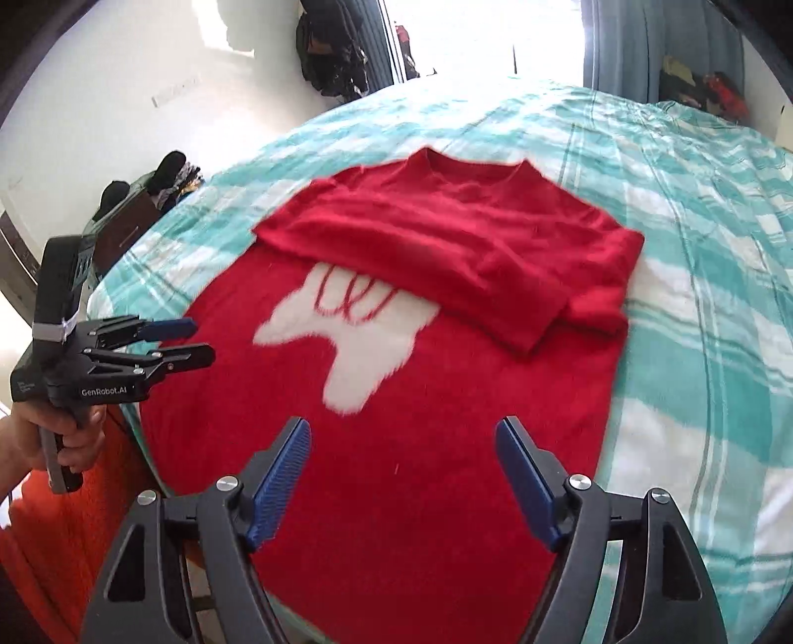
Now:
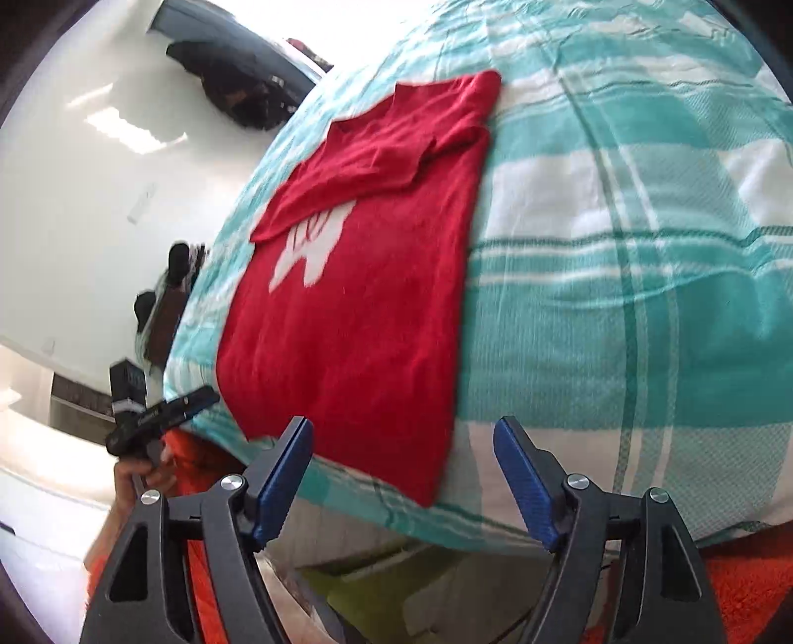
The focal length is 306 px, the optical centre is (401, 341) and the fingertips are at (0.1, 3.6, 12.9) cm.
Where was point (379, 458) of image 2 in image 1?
out of view
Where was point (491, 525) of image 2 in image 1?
out of view
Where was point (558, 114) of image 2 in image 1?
[691, 357]
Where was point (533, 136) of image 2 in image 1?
[667, 376]
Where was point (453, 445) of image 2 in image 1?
out of view
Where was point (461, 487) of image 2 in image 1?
out of view
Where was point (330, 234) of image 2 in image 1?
[389, 340]
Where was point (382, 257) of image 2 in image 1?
[470, 449]
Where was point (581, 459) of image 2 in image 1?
out of view
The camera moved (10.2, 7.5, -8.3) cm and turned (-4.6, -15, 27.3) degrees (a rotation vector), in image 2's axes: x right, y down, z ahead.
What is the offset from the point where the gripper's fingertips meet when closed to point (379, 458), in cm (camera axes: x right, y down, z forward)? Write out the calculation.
In image 1: out of view, so can't triangulate
Estimated depth ≈ 18.9 cm
Right of the camera ≈ -1.4 cm
Down from the camera ≈ 7.7 cm
From the fingertips = (right, down, depth) - fingertips = (-1.4, 7.7, 18.9) - (0.1, 3.6, 12.9) = (-1.5, 4.1, 6.0) cm
Between the fingers? no
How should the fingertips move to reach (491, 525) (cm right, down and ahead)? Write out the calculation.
In image 1: out of view, so can't triangulate
Estimated depth ≈ 15.5 cm
Right of the camera ≈ 5.5 cm
Down from the camera ≈ 11.2 cm
From the fingertips = (right, down, depth) - fingertips = (5.5, 11.2, 15.5) - (0.1, 3.6, 12.9) = (5.4, 7.6, 2.6) cm
Between the fingers? no
